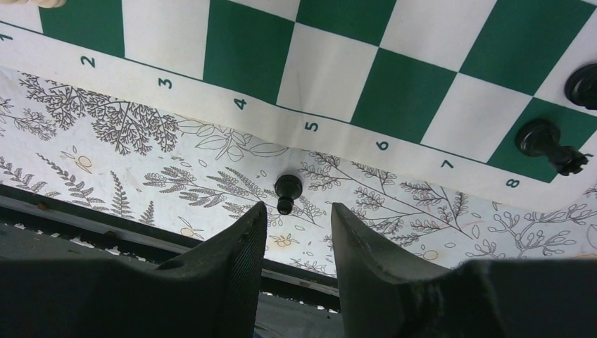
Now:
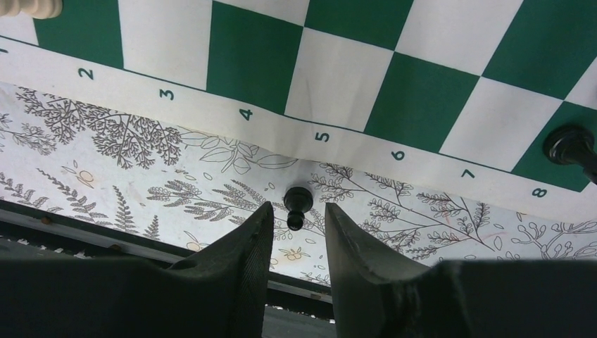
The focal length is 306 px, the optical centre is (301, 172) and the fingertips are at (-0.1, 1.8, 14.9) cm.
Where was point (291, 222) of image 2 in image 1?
[281, 207]
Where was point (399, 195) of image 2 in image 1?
[383, 184]
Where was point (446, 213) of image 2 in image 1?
[428, 202]
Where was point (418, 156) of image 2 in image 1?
[401, 147]
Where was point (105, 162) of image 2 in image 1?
[104, 148]
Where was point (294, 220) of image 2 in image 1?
[283, 205]
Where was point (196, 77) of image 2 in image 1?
[193, 67]
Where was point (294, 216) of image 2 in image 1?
[283, 201]
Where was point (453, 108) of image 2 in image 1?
[433, 101]
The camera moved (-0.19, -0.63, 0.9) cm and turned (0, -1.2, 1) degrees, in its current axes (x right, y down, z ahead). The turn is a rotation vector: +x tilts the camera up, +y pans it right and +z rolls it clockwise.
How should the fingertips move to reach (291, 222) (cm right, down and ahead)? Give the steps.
Same point in image 1: (281, 207)
Lens distortion: small
With the camera's turn undone = (281, 207) rotated by (0, 1.2, -1) degrees = (288, 207)
Shift in y = 207 − 222 = -15 px
Pixels from centre = 207 − 172 = 35 px
Depth = (focal length × move down − pixels from centre × move ahead) / shift = (306 × (-0.63) − 35 × 0.9) / (-15) = (-192.78 − 31.5) / (-15) = -224.28 / (-15) = 15.0 cm
Right of the camera = (x − centre x) × depth / focal length = (291 − 301) × 15.0 / 306 = -0.5 cm
Down from the camera = (y − centre y) × depth / focal length = (222 − 172) × 15.0 / 306 = 2.5 cm
Offset = (right, down, depth) − fingertips = (-0.5, 2.5, 15.0) − (-0.1, 1.8, 14.9) = (-0.4, 0.7, 0.1) cm
Between the fingers? yes
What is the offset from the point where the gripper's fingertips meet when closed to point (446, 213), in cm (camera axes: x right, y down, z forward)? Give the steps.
Same point in image 1: (428, 202)
Lens distortion: small
With the camera's turn undone = (428, 202) rotated by (0, 1.2, -1) degrees = (436, 200)
Shift in y = 200 − 213 = -13 px
Pixels from centre = 200 − 172 = 28 px
Depth = (focal length × move down − pixels from centre × move ahead) / shift = (306 × (-0.63) − 28 × 0.9) / (-13) = (-192.78 − 25.2) / (-13) = -217.98 / (-13) = 16.8 cm
Right of the camera = (x − centre x) × depth / focal length = (446 − 301) × 16.8 / 306 = 8.0 cm
Down from the camera = (y − centre y) × depth / focal length = (213 − 172) × 16.8 / 306 = 2.3 cm
Offset = (right, down, depth) − fingertips = (8.0, 2.3, 16.8) − (-0.1, 1.8, 14.9) = (8.1, 0.5, 1.9) cm
Between the fingers? no
